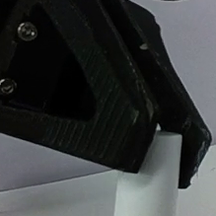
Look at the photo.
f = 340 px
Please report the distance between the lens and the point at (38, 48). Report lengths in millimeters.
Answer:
The range from the camera to the point at (38, 48) is 117 millimetres.
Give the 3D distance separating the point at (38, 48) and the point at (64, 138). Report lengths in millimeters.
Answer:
As the crow flies, the point at (38, 48) to the point at (64, 138) is 38 millimetres.
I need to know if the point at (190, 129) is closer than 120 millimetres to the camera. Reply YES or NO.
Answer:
YES
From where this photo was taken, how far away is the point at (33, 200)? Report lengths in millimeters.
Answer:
The camera is separated from the point at (33, 200) by 697 millimetres.
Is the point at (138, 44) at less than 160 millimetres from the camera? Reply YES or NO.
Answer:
YES
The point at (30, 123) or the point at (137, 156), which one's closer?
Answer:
Measured from the camera, the closer of the point at (137, 156) and the point at (30, 123) is the point at (137, 156).
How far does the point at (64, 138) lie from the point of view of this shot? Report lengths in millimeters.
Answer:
The point at (64, 138) appears at a camera distance of 97 millimetres.
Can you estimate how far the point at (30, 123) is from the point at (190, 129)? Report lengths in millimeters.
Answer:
A string stretched from the point at (190, 129) to the point at (30, 123) would measure 50 millimetres.
